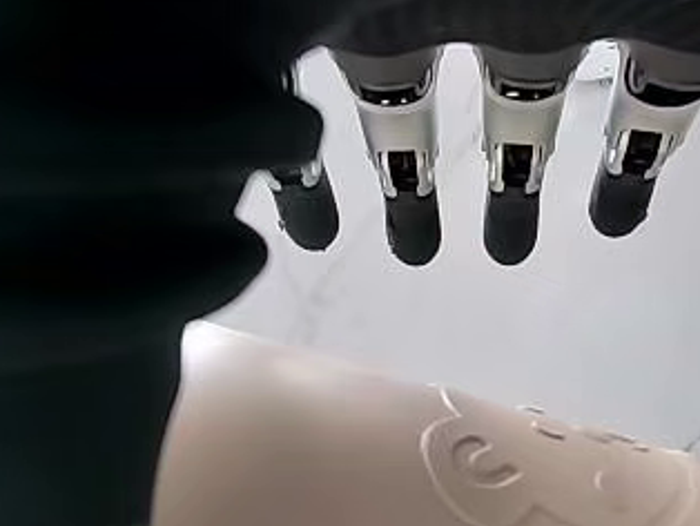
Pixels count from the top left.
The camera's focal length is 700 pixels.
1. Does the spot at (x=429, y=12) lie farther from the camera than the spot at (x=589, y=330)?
No
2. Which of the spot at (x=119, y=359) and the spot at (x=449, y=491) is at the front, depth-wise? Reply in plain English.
That would be the spot at (x=119, y=359).
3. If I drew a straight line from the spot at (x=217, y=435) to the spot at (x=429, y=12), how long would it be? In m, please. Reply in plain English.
I get 0.062 meters.
